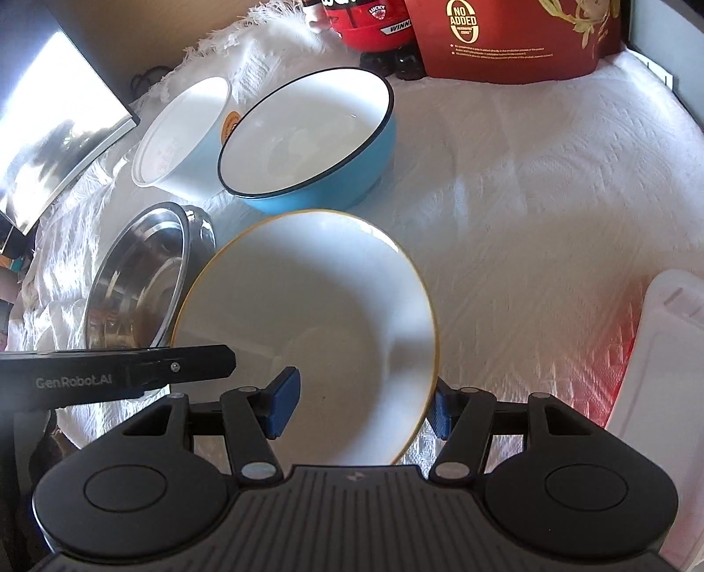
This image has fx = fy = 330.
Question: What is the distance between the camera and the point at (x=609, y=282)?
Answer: 16.2 centimetres

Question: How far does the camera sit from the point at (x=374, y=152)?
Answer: 17.9 centimetres

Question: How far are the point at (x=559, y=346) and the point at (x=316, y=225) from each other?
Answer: 15.2 centimetres

